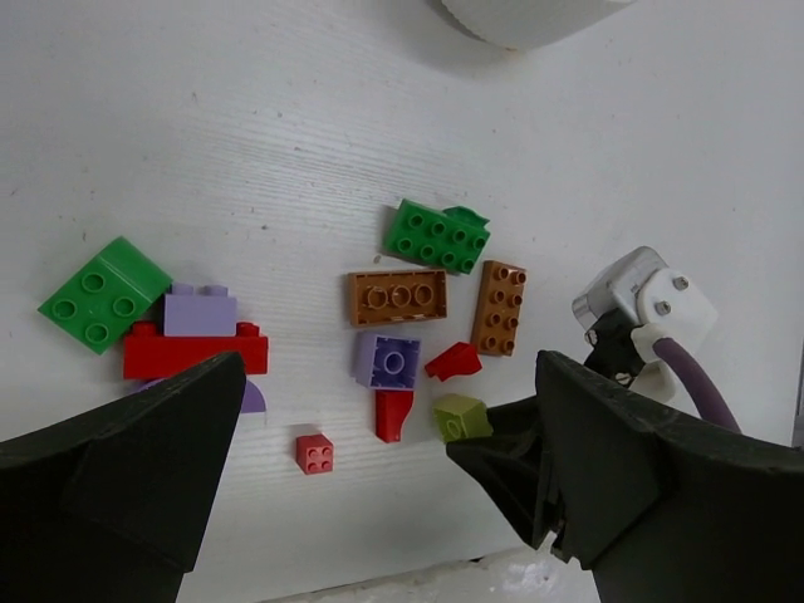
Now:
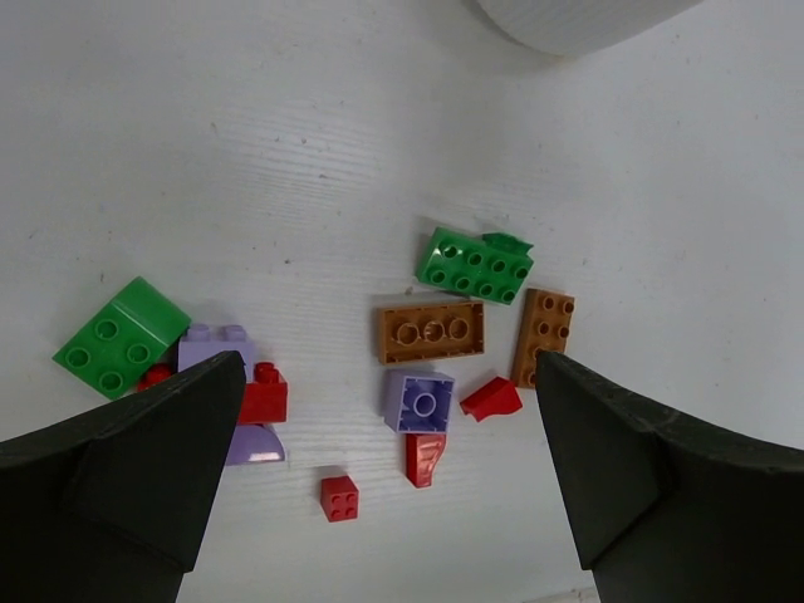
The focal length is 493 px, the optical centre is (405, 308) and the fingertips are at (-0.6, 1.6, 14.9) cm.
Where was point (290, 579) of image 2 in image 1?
[268, 532]
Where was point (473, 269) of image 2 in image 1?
[436, 238]
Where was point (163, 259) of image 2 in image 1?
[145, 220]
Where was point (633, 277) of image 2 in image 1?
[577, 253]
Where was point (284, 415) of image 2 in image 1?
[265, 368]
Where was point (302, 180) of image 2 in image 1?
[278, 151]
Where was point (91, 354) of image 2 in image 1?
[77, 306]
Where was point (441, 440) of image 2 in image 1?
[409, 397]
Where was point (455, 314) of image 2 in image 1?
[420, 281]
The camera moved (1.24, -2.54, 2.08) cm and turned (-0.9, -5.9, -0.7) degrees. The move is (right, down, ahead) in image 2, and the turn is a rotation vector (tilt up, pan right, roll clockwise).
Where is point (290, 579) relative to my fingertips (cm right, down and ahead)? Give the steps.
In image 1: (268, 532)
Lens distortion: small
With the camera's turn undone = (268, 532) rotated by (0.9, 5.9, 0.7) degrees = (320, 516)
Disparity in y = 516 - 579 = -63 px
Pixels from centre = 516 - 308 = 208 px
Depth = (focal length · move down - pixels from centre · move ahead) / disparity = (493 · (-2.54) - 208 · 2.08) / (-63) = (-1252.22 - 432.64) / (-63) = -1684.86 / (-63) = 26.7 cm
Right of the camera ≈ -6.3 cm
Down from the camera ≈ 14.9 cm
Offset = (right, down, depth) - fingertips = (-6.3, 14.9, 26.7) - (-0.6, 1.6, 14.9) = (-5.7, 13.3, 11.8) cm
Between the fingers? no
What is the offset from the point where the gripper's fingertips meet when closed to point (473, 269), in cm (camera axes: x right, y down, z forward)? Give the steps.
In image 1: (436, 238)
Lens distortion: small
With the camera's turn undone = (436, 238) rotated by (0.9, 5.9, 0.7) degrees = (489, 230)
Disparity in y = 230 - 269 = -39 px
Pixels from centre = 230 - 308 = -78 px
Depth = (focal length · move down - pixels from centre · move ahead) / disparity = (493 · (-2.54) - (-78) · 2.08) / (-39) = (-1252.22 - (-162.24)) / (-39) = -1089.98 / (-39) = 27.9 cm
Right of the camera = (x - centre x) · depth / focal length = (473 - 405) · 27.9 / 493 = 3.8 cm
Down from the camera = (y - centre y) · depth / focal length = (269 - 308) · 27.9 / 493 = -2.2 cm
Offset = (right, down, depth) - fingertips = (3.8, -2.2, 27.9) - (-0.6, 1.6, 14.9) = (4.4, -3.8, 13.0) cm
Between the fingers? no
